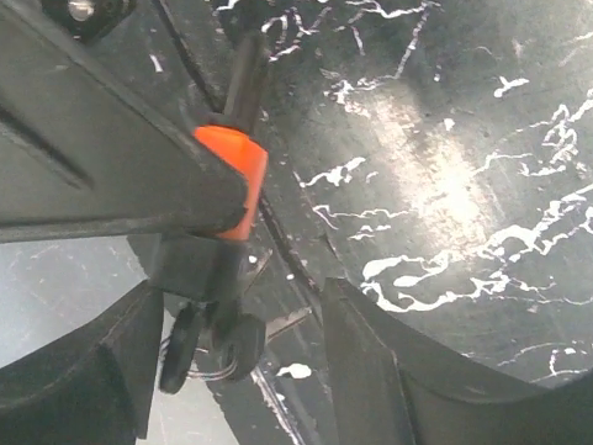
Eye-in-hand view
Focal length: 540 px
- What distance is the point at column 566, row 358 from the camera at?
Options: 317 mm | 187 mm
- 317 mm
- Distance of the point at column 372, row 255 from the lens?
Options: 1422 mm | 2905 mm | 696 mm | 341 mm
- 341 mm
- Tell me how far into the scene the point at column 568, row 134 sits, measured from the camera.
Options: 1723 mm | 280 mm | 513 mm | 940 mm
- 280 mm
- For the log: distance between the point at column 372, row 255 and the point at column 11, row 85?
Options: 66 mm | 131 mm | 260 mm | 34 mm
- 260 mm
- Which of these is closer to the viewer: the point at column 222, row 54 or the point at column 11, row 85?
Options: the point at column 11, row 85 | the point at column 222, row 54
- the point at column 11, row 85
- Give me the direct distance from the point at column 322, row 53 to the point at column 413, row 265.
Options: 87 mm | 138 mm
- 138 mm
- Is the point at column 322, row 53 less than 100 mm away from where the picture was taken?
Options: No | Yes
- No
